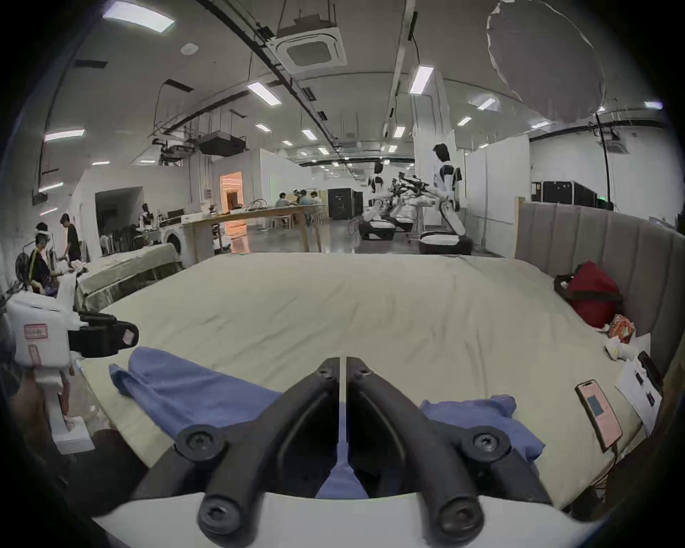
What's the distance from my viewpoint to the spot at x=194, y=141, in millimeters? I'd estimate 4720 millimeters.
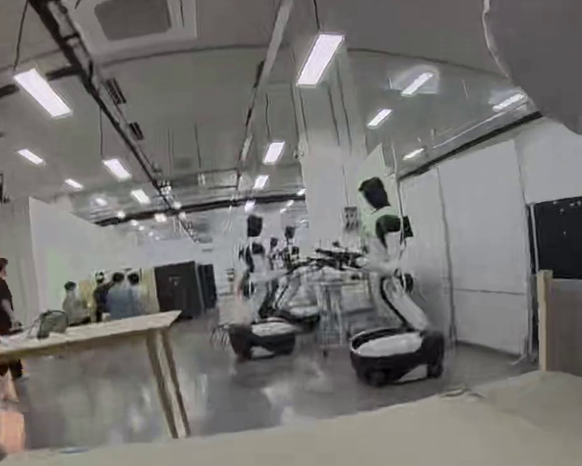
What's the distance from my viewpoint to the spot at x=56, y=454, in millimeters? I'd estimate 821 millimeters.
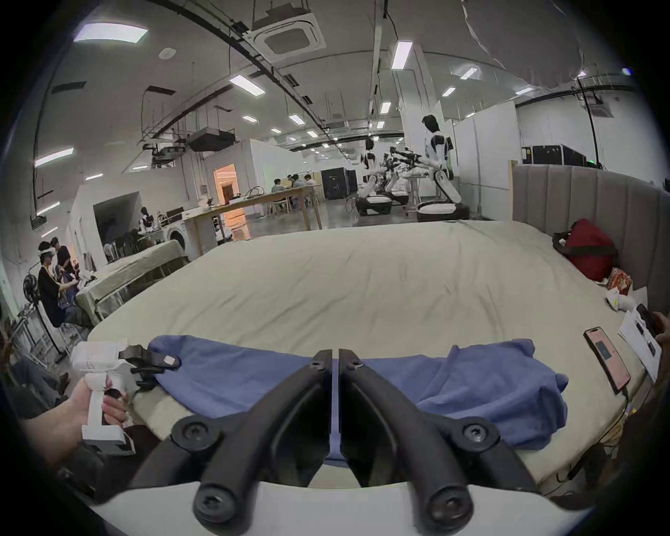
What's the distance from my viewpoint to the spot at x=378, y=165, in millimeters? I'd estimate 3368 millimeters.
